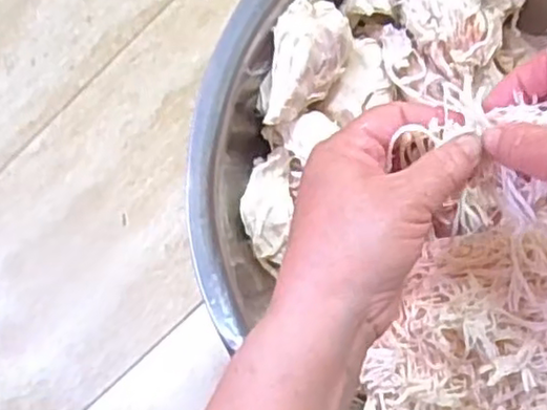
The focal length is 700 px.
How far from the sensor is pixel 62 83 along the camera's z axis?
81.5 cm

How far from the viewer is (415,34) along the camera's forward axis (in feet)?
1.304

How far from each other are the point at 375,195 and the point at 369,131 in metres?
0.041

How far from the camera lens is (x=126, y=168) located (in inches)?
30.91

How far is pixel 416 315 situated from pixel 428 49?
149 millimetres

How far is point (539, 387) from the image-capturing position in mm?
351

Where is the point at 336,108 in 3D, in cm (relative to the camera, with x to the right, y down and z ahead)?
(4.0, -5.6, 41.7)

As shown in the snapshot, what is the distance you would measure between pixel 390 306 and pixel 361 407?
0.129 m

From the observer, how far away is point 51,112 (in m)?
0.817

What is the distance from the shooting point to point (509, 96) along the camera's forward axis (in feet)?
1.023

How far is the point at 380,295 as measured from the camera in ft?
0.930

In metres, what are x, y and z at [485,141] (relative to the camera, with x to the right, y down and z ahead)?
(0.099, -0.029, 0.314)

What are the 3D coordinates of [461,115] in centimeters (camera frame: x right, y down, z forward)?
(8.8, -4.0, 31.7)

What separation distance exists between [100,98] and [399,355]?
52.8 centimetres

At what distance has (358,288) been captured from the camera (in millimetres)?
276

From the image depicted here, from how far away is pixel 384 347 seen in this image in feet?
1.265

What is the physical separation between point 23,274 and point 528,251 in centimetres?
61.9
